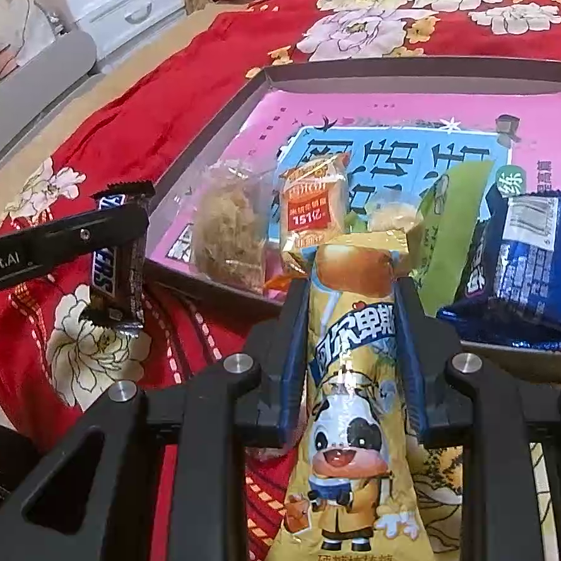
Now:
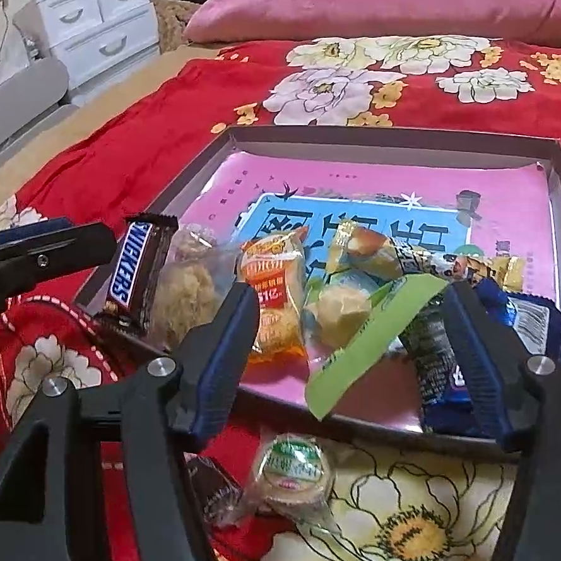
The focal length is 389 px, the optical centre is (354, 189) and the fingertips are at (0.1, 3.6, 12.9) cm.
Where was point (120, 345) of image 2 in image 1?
[163, 284]
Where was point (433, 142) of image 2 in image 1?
[469, 70]
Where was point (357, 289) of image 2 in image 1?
[404, 207]
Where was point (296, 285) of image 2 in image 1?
[340, 205]
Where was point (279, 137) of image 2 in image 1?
[315, 73]
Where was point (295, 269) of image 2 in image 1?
[338, 191]
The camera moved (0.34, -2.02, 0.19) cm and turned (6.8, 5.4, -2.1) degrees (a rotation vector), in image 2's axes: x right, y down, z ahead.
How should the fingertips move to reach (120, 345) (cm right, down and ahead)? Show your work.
Same point in image 1: (163, 284)
Lens distortion: too large to triangulate
Estimated depth ≈ 19.9 cm
Right of the camera ≈ -14.8 cm
Down from the camera ≈ 9.9 cm
From the fingertips = (right, down, depth) - fingertips = (-14.8, 9.9, 19.9) - (0.1, 3.6, 12.9) = (-14.9, 6.3, 7.0) cm
Is that point where the fingertips would close? no
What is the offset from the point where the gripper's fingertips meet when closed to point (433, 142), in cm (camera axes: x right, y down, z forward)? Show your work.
Same point in image 1: (469, 70)
Lens distortion: too large to triangulate
Estimated depth ≈ 31.1 cm
Right of the camera = (x - centre x) * depth / focal length = (433 - 354) * 31.1 / 389 = 6.3 cm
Down from the camera = (y - centre y) * depth / focal length = (142 - 189) * 31.1 / 389 = -3.8 cm
From the fingertips = (right, down, depth) - fingertips = (6.3, -3.8, 31.1) - (0.1, 3.6, 12.9) = (6.2, -7.4, 18.2) cm
Is that point where the fingertips would close? no
